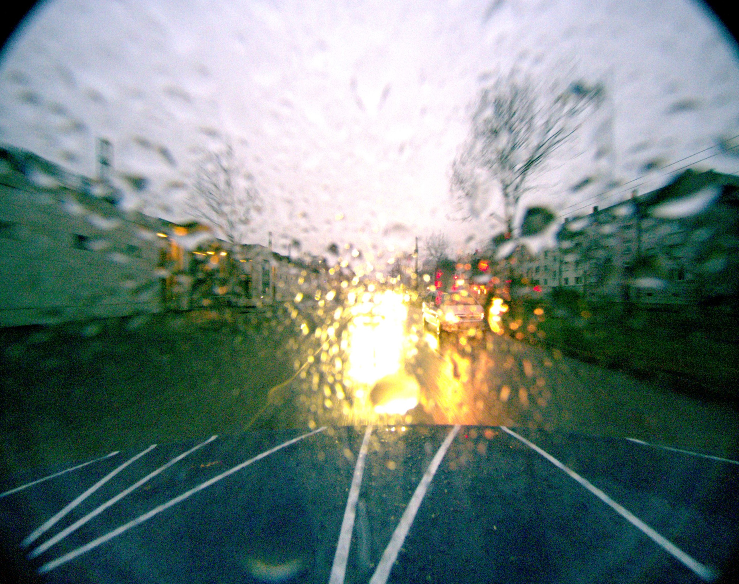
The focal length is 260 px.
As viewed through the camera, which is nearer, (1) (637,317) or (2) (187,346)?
(2) (187,346)

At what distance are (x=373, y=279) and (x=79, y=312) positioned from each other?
13.1 m

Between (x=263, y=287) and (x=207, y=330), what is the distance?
1371 cm

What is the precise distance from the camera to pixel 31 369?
529cm

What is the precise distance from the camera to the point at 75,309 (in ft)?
35.4

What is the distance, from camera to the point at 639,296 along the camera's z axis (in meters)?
36.7

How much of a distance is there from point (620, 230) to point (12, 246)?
195 ft

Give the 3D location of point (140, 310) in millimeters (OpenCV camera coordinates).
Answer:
(-12256, 853, 13805)

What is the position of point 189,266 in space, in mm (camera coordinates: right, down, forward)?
(-12227, -1925, 17453)

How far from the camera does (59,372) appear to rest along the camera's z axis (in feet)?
16.8

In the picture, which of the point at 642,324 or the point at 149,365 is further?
the point at 642,324

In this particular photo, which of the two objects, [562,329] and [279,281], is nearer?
[562,329]

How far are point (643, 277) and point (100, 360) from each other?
54.0 meters

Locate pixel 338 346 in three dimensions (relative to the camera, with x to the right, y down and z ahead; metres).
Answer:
(-1.03, 1.65, 8.30)

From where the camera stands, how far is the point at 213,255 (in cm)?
2516

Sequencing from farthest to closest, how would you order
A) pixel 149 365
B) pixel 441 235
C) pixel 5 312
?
pixel 441 235 > pixel 5 312 > pixel 149 365

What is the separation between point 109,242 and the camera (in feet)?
39.9

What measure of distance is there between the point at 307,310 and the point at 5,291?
1479 cm

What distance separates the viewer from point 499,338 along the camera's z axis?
9016 millimetres

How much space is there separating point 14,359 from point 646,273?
55.3 meters

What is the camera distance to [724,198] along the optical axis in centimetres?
3002

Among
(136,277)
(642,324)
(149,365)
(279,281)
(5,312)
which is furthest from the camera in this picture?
(279,281)

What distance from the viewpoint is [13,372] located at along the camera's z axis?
16.8 ft
